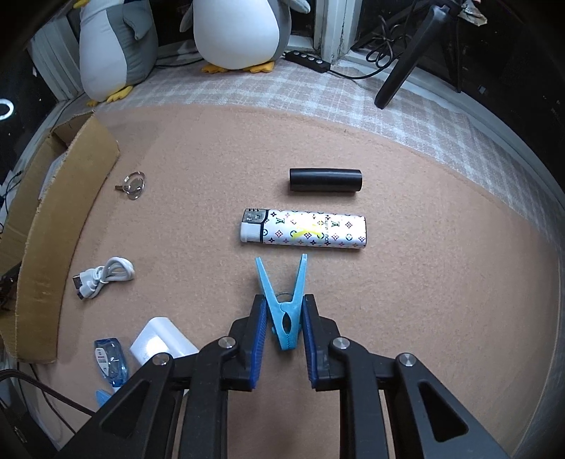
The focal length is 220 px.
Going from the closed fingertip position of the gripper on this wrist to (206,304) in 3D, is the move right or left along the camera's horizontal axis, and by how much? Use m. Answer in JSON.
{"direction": "left", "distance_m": 0.052}

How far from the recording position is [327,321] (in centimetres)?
9.6

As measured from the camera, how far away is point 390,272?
13.8 centimetres

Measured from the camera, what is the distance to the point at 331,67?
219 millimetres

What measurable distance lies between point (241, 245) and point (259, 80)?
21.2 cm

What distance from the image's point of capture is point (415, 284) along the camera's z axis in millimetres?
134

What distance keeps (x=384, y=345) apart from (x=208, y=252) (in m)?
0.135

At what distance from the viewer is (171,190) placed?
0.160 metres

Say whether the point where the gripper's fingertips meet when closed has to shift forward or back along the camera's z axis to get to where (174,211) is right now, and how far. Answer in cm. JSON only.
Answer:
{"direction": "forward", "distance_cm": 2.5}

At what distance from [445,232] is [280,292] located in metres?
0.143

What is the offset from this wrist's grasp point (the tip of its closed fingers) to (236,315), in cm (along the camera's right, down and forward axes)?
(-3.1, 0.8, 0.2)

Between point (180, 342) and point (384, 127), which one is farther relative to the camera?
point (384, 127)

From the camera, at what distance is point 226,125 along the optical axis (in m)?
0.181

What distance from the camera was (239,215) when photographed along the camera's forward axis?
5.98 inches

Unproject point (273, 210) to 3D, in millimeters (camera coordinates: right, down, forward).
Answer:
(-7, -23, 143)

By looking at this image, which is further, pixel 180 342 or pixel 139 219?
pixel 139 219

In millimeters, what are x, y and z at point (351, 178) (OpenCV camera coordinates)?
(48, -46, 143)

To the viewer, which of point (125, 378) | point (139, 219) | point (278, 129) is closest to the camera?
point (125, 378)

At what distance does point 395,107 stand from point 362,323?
0.787 ft

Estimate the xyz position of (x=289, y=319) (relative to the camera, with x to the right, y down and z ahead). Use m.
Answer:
(0.003, 0.039, 0.109)

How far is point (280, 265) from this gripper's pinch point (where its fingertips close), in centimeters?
2.6

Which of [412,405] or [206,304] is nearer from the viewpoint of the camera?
[412,405]

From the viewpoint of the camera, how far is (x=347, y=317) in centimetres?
13.0

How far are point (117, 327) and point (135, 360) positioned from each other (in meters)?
0.031

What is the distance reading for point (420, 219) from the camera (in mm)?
149

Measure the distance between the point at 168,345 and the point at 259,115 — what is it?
0.205m

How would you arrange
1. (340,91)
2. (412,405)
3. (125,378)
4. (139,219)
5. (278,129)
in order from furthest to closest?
1. (340,91)
2. (278,129)
3. (139,219)
4. (125,378)
5. (412,405)
